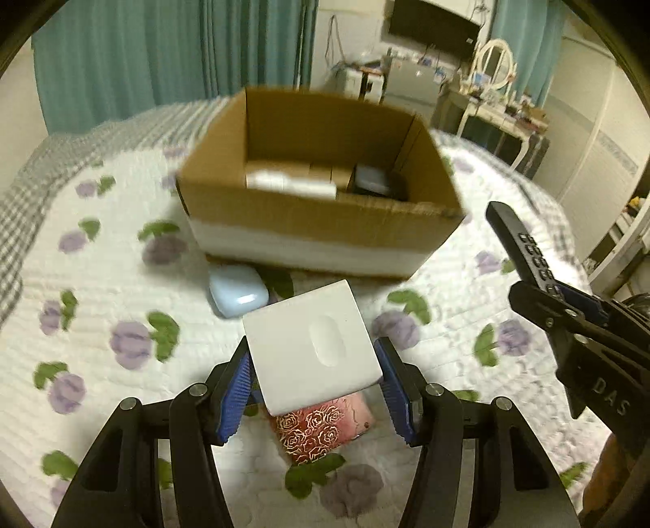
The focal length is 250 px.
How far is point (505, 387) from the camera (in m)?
0.171
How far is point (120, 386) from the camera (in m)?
0.149
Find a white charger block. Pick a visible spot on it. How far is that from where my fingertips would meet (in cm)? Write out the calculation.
Where the fingertips would meet: pixel (314, 343), depth ≈ 13.1 cm
White charger block: pixel (310, 345), depth ≈ 9.6 cm
Ahead = object depth - fingertip depth = 9.6 - 13.1 = -3.5 cm
Right of the fingertips ≈ -0.2 cm
Down from the fingertips ≈ -0.8 cm
Total distance = √(ahead² + right² + down²) = √((-3.5)² + (-0.2)² + (-0.8)²) = 3.6 cm
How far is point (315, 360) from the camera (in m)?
0.093
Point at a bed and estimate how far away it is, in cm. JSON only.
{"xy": [101, 284], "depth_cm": 18.6}
